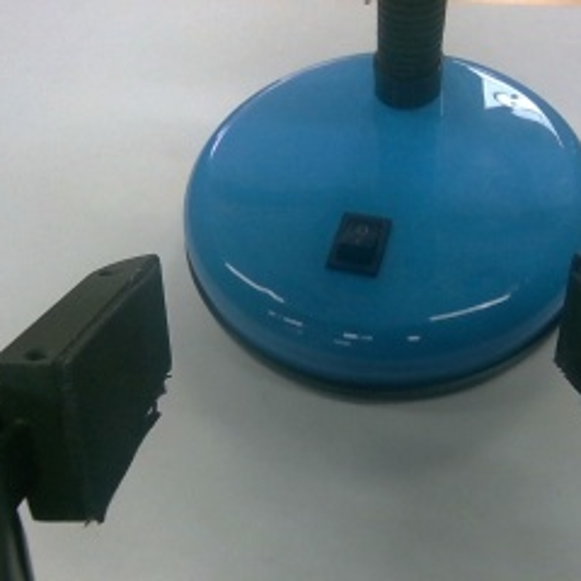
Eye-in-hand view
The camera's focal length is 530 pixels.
<question>Does the small black rocker switch measure wider than 31 mm across? True or false?</question>
<answer>False.</answer>
<question>Calculate the distance from the small black rocker switch at (x=359, y=243) to the blue desk lamp at (x=390, y=219). Reply in plain English.</question>
<answer>Best guess: 15 mm.</answer>
